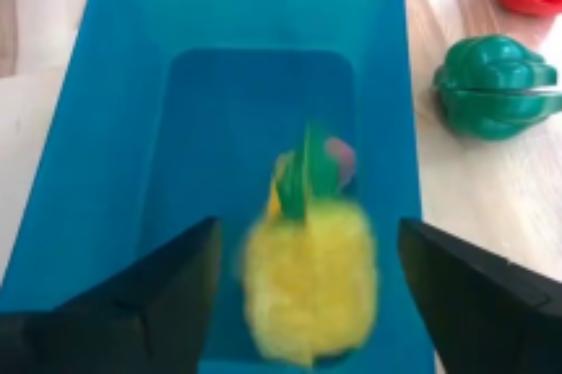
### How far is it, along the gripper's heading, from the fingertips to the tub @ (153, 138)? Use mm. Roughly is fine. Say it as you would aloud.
ninety-two millimetres

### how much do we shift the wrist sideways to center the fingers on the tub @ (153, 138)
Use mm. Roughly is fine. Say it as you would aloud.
eighty millimetres left

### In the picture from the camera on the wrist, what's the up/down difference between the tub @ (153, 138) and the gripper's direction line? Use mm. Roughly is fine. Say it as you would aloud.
four millimetres up

